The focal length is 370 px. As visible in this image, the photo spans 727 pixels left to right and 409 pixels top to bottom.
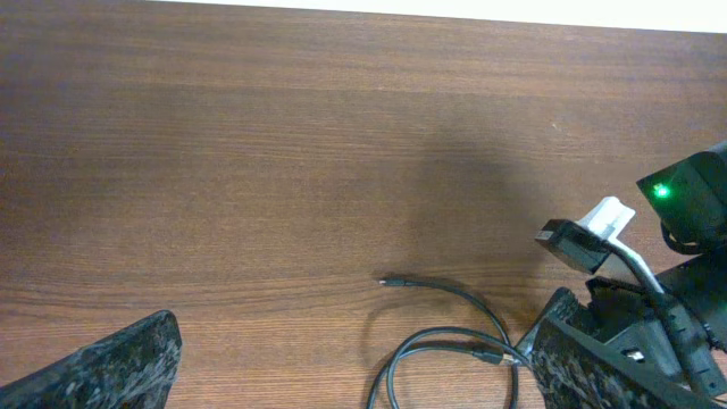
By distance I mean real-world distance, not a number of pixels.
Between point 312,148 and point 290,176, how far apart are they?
46 millimetres

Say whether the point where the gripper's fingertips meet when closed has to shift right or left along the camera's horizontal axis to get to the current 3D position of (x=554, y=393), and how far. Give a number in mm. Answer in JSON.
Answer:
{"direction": "right", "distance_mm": 46}

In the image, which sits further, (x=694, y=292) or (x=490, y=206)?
(x=490, y=206)

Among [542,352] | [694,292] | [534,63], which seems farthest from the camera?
[534,63]

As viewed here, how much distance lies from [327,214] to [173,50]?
30.5 centimetres

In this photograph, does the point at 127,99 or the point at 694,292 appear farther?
the point at 127,99

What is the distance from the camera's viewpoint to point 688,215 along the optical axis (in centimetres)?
26.1

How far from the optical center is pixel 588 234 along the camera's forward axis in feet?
0.881

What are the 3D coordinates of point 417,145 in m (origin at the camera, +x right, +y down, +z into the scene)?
(0.065, -0.072, 0.452)

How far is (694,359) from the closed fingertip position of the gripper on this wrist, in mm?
255

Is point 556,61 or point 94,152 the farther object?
point 556,61

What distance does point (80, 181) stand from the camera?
389 mm

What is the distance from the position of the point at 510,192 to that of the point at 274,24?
1.277ft

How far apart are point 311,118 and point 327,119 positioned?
19 millimetres

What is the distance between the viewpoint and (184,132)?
427 millimetres

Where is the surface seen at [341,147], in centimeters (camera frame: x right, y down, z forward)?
(-2.7, -6.9, 44.0)

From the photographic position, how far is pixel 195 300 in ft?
1.155

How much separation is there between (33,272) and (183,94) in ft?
0.793

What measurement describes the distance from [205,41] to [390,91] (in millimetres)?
255

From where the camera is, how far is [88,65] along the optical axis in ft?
1.484

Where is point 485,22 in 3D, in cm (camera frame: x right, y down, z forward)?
(18.4, -27.8, 55.7)

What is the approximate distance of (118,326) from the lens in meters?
0.335

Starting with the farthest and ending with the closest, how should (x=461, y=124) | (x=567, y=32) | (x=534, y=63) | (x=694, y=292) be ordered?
(x=567, y=32)
(x=534, y=63)
(x=461, y=124)
(x=694, y=292)

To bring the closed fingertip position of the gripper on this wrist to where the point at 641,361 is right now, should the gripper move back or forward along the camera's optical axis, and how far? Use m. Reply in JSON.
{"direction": "forward", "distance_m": 0.141}

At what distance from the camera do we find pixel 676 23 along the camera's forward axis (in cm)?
58.6

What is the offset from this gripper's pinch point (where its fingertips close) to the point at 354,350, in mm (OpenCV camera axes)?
(-8, 104, 253)

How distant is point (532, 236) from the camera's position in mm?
417
